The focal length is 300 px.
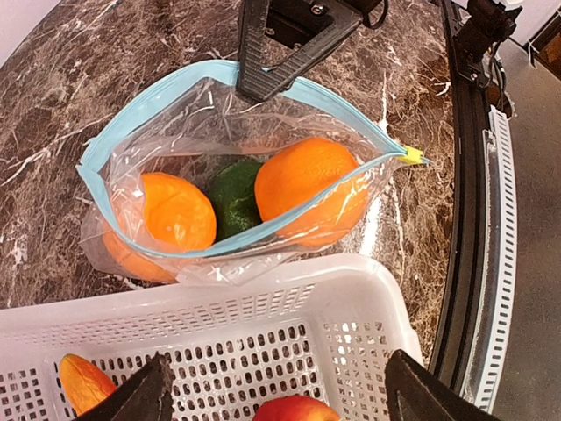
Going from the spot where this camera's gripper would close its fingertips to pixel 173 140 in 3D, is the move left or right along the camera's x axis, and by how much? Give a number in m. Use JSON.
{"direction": "left", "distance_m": 0.054}

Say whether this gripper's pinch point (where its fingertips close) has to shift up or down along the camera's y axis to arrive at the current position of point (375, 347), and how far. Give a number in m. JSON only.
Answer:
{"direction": "down", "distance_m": 0.035}

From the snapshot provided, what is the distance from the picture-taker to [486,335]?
279 millimetres

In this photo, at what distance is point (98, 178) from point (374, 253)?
258 millimetres

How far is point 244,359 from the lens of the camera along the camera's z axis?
0.810 ft

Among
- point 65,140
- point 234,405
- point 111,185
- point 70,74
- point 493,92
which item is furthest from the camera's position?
point 493,92

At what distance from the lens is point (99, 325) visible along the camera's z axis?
0.166 meters

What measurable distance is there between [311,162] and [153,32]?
0.344 m

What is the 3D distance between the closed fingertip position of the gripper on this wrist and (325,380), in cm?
18.4

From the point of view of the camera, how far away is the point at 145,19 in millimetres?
359

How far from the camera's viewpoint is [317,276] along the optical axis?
0.173 metres

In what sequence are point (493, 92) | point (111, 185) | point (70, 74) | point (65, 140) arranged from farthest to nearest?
point (493, 92) → point (70, 74) → point (65, 140) → point (111, 185)

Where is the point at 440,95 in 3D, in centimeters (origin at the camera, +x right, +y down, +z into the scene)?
(25.2, -17.5, 38.2)

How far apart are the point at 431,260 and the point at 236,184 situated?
0.230 m

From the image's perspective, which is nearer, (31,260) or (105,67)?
(31,260)

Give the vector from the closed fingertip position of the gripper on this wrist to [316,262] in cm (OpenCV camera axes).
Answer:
(2.3, -2.4, 8.2)

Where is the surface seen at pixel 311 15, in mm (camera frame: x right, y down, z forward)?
(21, -107, 140)

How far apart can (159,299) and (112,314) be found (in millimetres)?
32

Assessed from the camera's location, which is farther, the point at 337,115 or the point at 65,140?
the point at 65,140

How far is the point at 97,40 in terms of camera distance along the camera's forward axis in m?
0.339

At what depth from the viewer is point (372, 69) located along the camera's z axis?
0.375 m

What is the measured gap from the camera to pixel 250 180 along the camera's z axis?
0.226 m

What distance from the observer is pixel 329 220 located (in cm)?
16.6

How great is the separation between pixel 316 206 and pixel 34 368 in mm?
304

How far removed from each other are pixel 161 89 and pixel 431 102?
384 mm

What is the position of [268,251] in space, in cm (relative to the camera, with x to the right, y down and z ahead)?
(-0.2, 2.1, 16.2)

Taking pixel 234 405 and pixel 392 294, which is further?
pixel 234 405
